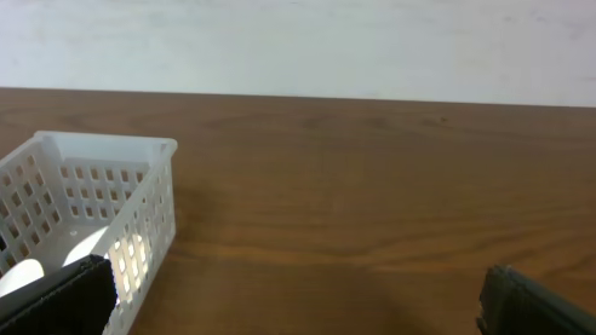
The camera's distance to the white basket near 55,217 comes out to 34.2 centimetres.
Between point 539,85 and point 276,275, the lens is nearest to point 276,275.
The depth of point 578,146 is 50.5 centimetres.
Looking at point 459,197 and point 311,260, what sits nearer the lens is point 311,260.
